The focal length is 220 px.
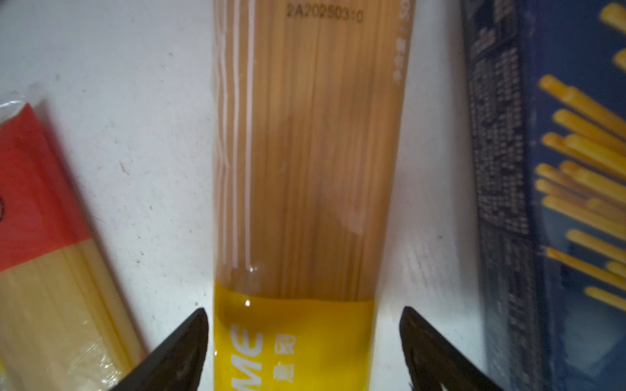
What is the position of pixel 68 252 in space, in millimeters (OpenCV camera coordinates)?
(-134, 31, 125)

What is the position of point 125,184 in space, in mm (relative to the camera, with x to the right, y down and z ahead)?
(-105, -6, 129)

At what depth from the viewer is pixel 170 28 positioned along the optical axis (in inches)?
4.42

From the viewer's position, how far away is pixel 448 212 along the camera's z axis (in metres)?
0.103

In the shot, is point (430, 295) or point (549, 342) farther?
point (430, 295)

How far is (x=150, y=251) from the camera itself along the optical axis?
0.439 ft

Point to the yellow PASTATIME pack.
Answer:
(305, 169)

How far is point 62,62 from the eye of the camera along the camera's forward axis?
12.4 cm

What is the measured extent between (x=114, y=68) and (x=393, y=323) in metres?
0.198

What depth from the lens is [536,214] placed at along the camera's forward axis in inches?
2.76

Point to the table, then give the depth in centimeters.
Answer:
(118,135), 12.5 centimeters

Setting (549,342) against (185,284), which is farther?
(185,284)

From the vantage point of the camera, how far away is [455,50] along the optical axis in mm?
94

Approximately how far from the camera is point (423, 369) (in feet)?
0.271

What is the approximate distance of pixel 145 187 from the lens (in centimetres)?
12.8

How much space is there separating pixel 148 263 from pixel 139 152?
63mm

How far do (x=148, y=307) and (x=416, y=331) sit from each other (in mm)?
155

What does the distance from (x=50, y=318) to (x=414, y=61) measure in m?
0.231

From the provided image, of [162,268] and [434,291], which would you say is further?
[162,268]
